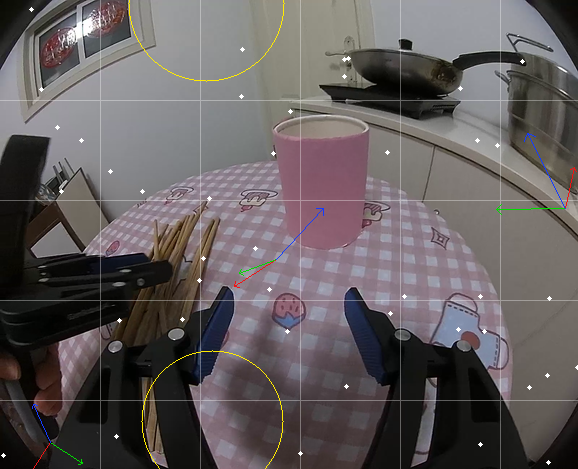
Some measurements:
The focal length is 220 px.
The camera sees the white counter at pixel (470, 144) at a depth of twenty-four centimetres.
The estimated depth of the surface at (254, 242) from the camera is twenty-three centimetres.
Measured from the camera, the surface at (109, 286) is nine centimetres away.
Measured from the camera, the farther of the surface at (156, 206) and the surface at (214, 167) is the surface at (214, 167).
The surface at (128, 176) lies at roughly one hundred nineteen centimetres from the camera.
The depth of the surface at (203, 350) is seven centimetres.
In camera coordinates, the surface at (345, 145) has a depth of fourteen centimetres.
